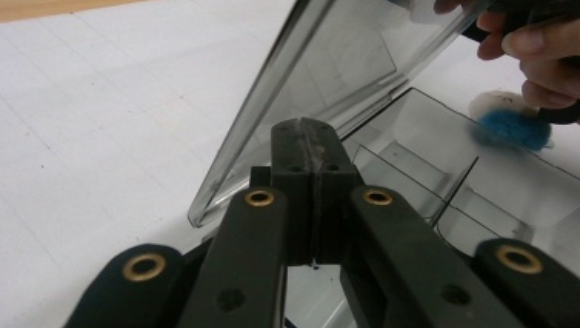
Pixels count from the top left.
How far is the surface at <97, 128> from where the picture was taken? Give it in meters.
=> It's roughly 0.201 meters from the lens.
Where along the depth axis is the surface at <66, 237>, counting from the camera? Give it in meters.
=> About 0.149 meters.
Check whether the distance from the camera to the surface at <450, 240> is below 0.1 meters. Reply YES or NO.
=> NO.
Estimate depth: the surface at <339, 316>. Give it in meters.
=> The depth is 0.151 meters.
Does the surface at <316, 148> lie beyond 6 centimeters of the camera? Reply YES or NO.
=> YES.
